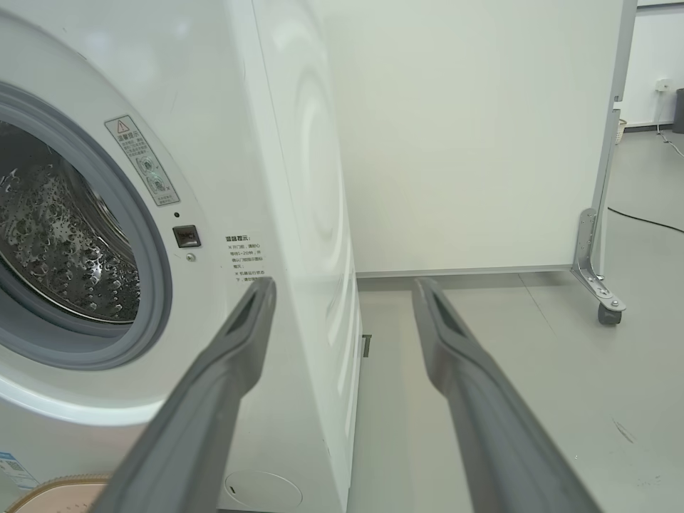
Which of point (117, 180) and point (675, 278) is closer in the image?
point (117, 180)

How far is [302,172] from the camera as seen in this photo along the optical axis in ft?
1.263

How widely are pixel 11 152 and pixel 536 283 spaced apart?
1.229 metres

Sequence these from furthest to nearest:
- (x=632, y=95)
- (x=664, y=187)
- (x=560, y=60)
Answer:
(x=632, y=95)
(x=664, y=187)
(x=560, y=60)

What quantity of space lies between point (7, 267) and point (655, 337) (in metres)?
1.249

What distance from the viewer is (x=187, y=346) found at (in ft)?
1.259

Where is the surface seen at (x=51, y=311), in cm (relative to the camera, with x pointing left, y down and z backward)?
(42.3, 7.9, -47.5)

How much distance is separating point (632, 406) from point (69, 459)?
0.977 metres

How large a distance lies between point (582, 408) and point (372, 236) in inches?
24.67

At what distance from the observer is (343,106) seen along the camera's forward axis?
867mm

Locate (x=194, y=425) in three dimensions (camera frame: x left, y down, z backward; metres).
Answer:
(0.028, 0.031, -0.061)

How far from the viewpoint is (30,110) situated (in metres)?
0.288

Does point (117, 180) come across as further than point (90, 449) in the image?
No

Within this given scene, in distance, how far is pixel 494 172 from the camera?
0.911 m

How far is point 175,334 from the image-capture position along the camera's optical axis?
379 millimetres

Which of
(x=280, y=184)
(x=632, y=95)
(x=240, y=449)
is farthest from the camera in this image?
(x=632, y=95)

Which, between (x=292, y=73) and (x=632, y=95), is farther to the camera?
(x=632, y=95)

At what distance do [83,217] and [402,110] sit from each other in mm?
706

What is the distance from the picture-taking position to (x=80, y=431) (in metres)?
0.446

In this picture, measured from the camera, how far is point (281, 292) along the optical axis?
12.64 inches

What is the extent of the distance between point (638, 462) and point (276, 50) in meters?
0.781

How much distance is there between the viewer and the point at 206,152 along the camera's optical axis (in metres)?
0.275

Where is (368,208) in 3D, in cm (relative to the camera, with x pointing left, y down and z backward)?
(-6.0, -13.4, -98.5)
